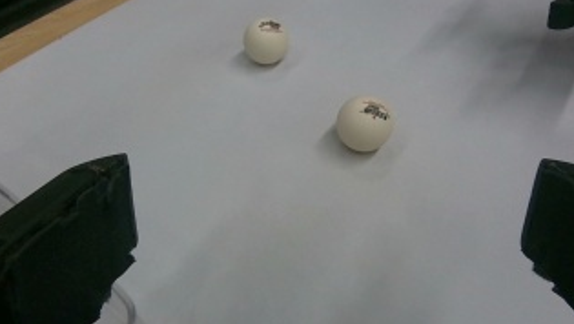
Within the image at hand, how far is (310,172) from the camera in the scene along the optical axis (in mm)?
284

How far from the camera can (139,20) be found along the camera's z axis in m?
0.42

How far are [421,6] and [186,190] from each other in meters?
0.32

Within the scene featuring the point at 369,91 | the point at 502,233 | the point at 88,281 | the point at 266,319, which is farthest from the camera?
the point at 369,91

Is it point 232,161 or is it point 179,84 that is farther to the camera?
point 179,84

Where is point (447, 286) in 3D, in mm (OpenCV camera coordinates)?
(93, 72, 227)

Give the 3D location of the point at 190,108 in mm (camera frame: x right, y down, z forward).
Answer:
(-81, -45, 332)

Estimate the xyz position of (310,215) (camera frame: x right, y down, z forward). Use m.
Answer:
(0.016, 0.035, 0.261)

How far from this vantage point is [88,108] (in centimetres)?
33.7

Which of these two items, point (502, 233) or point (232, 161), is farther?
point (232, 161)

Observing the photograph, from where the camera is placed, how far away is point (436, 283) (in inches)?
9.03

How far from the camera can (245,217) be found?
0.26 metres

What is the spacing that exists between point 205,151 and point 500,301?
21.6 cm

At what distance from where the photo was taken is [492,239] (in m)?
0.24

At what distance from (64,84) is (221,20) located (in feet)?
0.54

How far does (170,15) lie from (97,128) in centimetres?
17.0

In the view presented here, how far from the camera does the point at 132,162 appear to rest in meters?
0.30

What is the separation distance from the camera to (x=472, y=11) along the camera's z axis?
0.41 metres

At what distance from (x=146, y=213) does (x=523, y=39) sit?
1.215ft

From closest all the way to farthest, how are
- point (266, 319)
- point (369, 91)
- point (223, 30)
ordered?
point (266, 319) < point (369, 91) < point (223, 30)

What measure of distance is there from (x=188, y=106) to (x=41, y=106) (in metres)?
0.13

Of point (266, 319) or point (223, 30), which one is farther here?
point (223, 30)

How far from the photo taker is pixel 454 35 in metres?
0.38
